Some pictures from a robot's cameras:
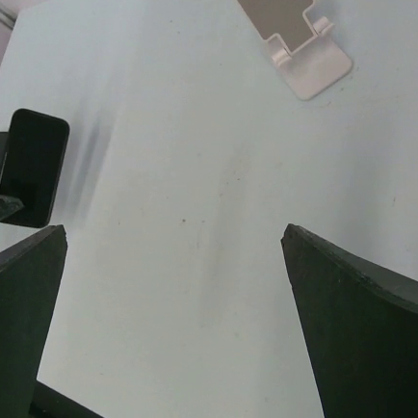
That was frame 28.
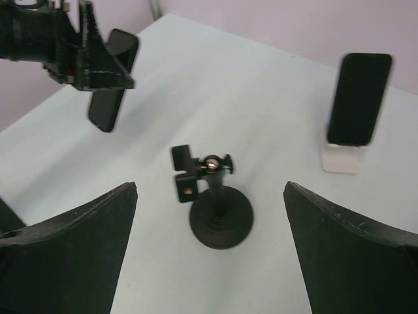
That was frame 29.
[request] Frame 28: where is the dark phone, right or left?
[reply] Left.
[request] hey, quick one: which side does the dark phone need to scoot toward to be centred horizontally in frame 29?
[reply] Left.
